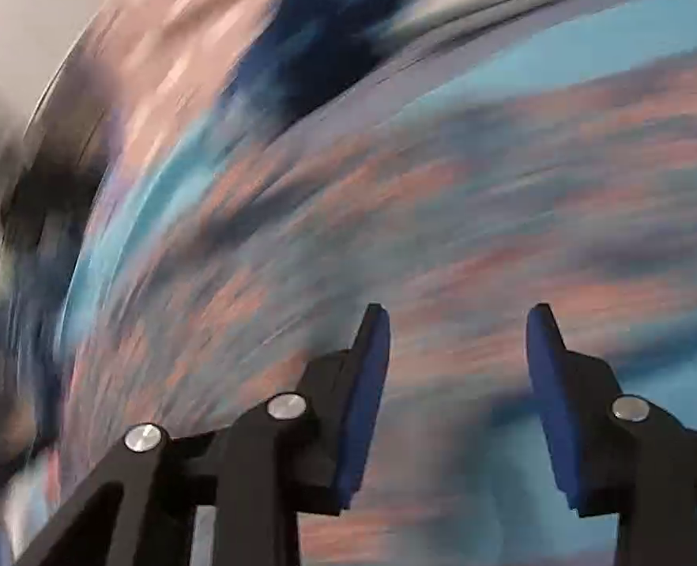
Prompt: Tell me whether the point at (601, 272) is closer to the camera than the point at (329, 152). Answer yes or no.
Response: Yes

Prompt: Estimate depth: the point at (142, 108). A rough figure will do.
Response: 45 inches

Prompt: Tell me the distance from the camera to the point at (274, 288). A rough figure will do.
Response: 11 inches

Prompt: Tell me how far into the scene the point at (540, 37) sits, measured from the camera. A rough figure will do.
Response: 10 inches

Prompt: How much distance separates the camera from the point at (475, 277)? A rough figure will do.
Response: 7 inches

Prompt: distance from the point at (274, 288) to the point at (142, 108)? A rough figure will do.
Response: 42 inches

